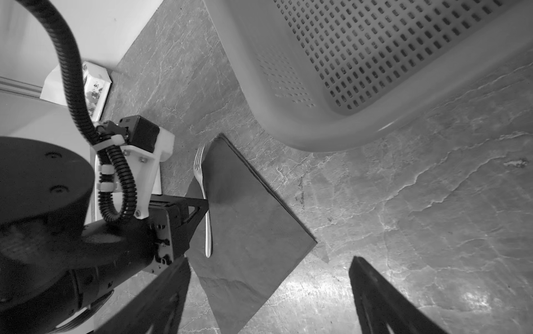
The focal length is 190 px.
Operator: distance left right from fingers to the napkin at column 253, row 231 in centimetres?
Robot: left: 1.9
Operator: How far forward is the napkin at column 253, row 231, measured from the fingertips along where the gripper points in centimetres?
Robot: 12.2
